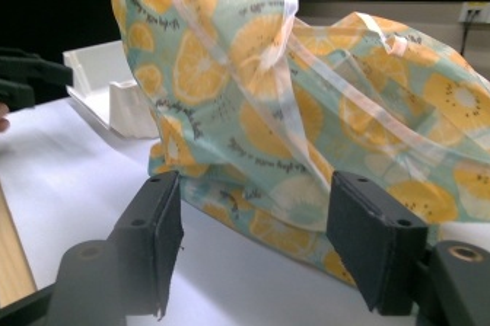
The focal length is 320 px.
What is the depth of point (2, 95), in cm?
31.5
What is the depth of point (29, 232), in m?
0.288
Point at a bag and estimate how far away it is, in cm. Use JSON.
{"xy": [288, 101], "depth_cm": 15.1}
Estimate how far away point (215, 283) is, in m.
0.219
